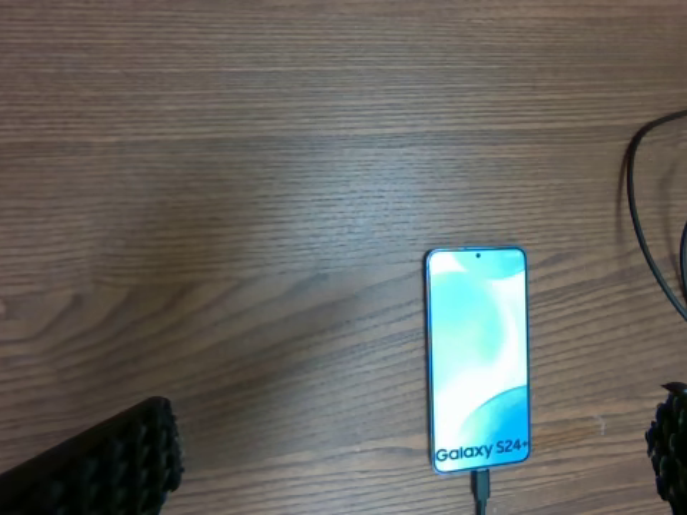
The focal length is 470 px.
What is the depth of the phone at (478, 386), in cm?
33.5
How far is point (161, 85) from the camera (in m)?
0.286
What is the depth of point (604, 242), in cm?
36.3
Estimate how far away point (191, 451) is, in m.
0.294
